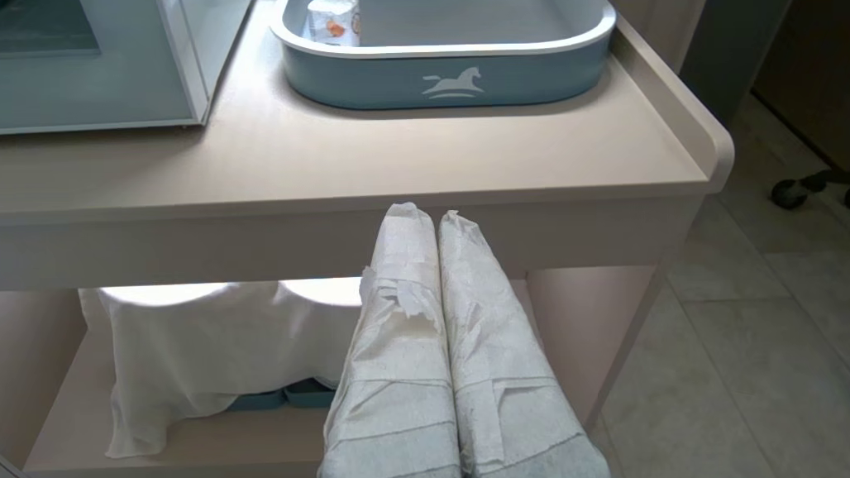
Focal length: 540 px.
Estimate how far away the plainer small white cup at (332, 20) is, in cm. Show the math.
True size ≈ 5.1 cm
Edge pixels: (308, 20), (360, 20)
Size in the image = 360 − 308 = 52 px
Distance = focal length × true size / size in the image = 540 × 5.1 / 52 = 53.0 cm
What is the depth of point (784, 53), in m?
1.899
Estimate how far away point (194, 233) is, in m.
0.443
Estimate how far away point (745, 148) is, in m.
1.866
